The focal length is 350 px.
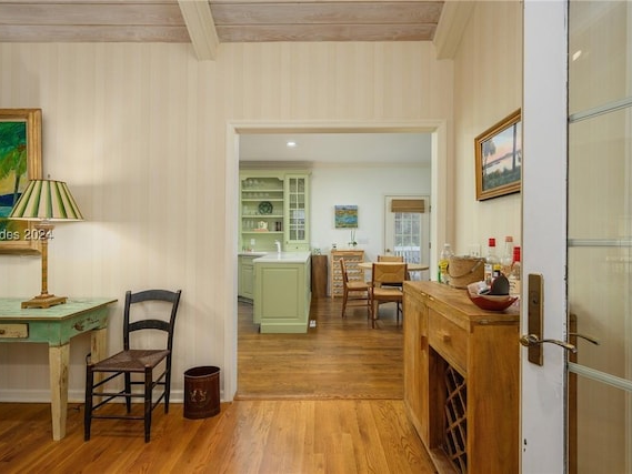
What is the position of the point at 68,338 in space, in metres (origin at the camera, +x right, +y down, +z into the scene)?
(-1.54, 0.63, 2.21)

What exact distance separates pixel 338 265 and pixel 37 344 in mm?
4855

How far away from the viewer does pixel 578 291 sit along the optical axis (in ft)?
3.29

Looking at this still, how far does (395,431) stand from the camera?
224 cm

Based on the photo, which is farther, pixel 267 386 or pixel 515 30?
pixel 267 386

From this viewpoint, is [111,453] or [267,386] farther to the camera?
[267,386]

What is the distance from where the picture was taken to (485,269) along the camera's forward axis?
71.8 inches

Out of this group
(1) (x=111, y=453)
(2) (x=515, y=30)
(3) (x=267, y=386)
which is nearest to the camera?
(2) (x=515, y=30)

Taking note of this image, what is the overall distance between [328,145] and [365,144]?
0.61m

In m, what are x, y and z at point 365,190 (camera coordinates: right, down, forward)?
(1.02, -0.95, 7.12)

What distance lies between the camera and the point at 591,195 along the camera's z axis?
0.99 meters

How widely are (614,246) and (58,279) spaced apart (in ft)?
10.8

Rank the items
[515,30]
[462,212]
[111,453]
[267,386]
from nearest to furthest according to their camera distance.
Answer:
[515,30], [111,453], [462,212], [267,386]

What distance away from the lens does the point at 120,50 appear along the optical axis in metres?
2.67

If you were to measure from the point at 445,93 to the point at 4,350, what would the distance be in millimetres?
3835

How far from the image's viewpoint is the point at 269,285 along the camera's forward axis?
441 cm

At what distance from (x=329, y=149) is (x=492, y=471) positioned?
5.25 m

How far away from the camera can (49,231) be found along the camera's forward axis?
2.46 m

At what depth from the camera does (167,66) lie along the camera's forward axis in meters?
2.66

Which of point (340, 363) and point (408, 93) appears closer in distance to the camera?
point (408, 93)

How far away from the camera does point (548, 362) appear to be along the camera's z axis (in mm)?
1028

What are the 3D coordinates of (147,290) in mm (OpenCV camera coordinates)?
(-1269, 402, 2676)

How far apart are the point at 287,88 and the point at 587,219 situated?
2217 millimetres
